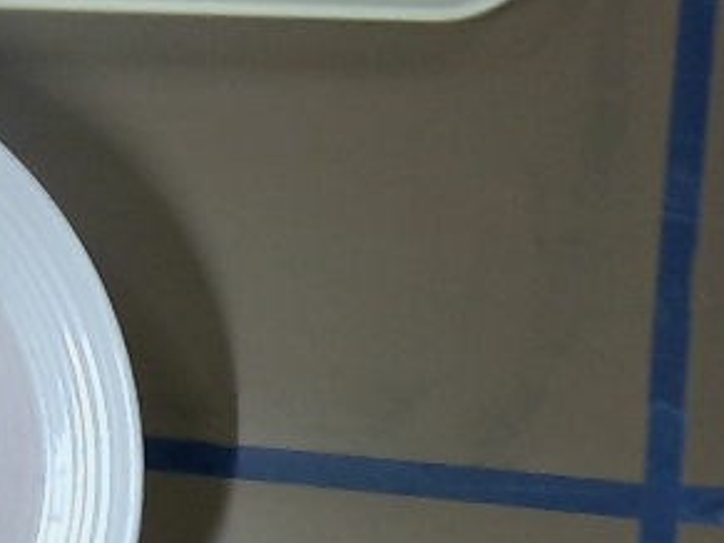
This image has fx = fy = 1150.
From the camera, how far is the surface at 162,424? about 0.327 metres
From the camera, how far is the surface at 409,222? about 0.319 metres
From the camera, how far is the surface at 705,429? about 0.308 metres
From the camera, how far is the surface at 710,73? about 0.310 metres
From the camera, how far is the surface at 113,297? about 0.330 metres
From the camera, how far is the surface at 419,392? about 0.318 metres
